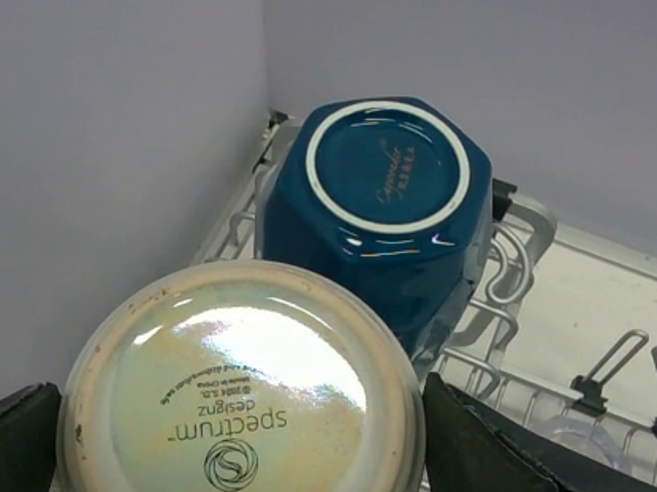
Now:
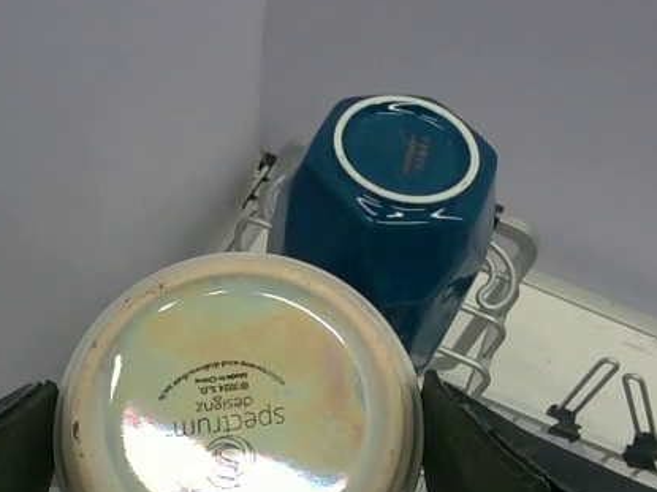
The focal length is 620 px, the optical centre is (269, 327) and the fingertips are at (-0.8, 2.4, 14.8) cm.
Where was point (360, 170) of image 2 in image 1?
[336, 197]
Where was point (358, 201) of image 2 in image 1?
[335, 235]
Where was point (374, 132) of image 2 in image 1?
[351, 148]
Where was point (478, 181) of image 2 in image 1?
[469, 198]
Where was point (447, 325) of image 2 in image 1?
[453, 324]
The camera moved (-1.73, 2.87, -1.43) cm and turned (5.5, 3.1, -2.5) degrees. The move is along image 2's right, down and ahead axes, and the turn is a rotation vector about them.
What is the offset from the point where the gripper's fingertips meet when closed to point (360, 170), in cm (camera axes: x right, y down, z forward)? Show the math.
Match in image 1: (336, 197)
Lens distortion: small
Without the rotation = (336, 197) rotated by (-5.5, -3.1, 2.5) degrees = (306, 261)
Shift in y = 261 − 170 = 91 px
Pixels from centre = 261 − 327 = -66 px
Depth = (focal length × move down − pixels from centre × move ahead) ÷ shift = (620 × 2.87 − (-66) × (-1.43)) ÷ 91 = (1779.4 − 94.38) ÷ 91 = 1685.02 ÷ 91 = 18.5 cm
Right of the camera = (x − centre x) × depth ÷ focal length = (360 − 269) × 18.5 ÷ 620 = 2.7 cm
Down from the camera = (y − centre y) × depth ÷ focal length = (170 − 327) × 18.5 ÷ 620 = -4.7 cm
Offset = (right, down, depth) − fingertips = (2.7, -4.7, 18.5) − (-0.8, 2.4, 14.8) = (3.5, -7.1, 3.7) cm
Is that point where the fingertips would close? no
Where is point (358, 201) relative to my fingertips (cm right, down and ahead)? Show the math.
Match in image 1: (335, 235)
Lens distortion: small
Without the rotation = (335, 235) rotated by (-5.5, -3.1, 2.5) degrees = (303, 298)
Shift in y = 298 − 201 = 97 px
Pixels from centre = 298 − 327 = -29 px
Depth = (focal length × move down − pixels from centre × move ahead) ÷ shift = (620 × 2.87 − (-29) × (-1.43)) ÷ 97 = (1779.4 − 41.47) ÷ 97 = 1737.93 ÷ 97 = 17.9 cm
Right of the camera = (x − centre x) × depth ÷ focal length = (358 − 269) × 17.9 ÷ 620 = 2.6 cm
Down from the camera = (y − centre y) × depth ÷ focal length = (201 − 327) × 17.9 ÷ 620 = -3.6 cm
Offset = (right, down, depth) − fingertips = (2.6, -3.6, 17.9) − (-0.8, 2.4, 14.8) = (3.4, -6.0, 3.1) cm
Is that point where the fingertips would close? no
